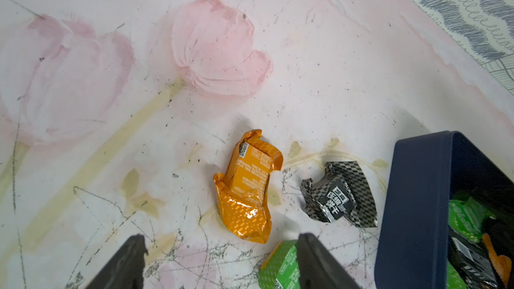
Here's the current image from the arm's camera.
A curtain drawn sideways across the camera's view hides the orange wrapper at (256, 157) sooner than the black packet at (339, 196). Was it drawn from the right or left?
left
If the image were rotated by two quarter turns, would the black packet at (339, 196) sit on the left or right?
left
